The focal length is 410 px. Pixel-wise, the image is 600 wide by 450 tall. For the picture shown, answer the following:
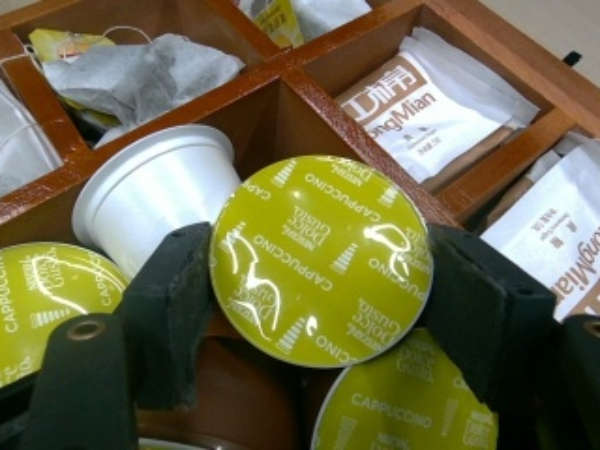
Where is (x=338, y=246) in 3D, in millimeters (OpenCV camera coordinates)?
(9, 5, 97)

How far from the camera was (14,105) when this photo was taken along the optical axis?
0.359 ft

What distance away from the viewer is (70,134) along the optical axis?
0.105 m

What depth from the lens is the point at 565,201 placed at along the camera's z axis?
0.122m

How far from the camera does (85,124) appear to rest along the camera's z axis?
0.119 meters

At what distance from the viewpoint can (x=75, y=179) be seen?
0.101 meters

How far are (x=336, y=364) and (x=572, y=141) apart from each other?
10.0 cm

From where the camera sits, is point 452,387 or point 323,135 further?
point 323,135

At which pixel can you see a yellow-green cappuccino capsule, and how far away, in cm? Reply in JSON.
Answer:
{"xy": [297, 233], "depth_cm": 9.9}

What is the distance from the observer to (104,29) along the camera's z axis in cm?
13.9

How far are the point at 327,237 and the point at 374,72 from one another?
0.081 m

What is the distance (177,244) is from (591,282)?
108 mm

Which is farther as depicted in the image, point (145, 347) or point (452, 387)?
point (452, 387)

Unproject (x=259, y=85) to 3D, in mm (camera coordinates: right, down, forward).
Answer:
(-12, -41, 119)

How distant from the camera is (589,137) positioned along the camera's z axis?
0.404 ft

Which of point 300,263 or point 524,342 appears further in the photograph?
point 300,263

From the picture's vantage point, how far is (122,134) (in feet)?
0.381
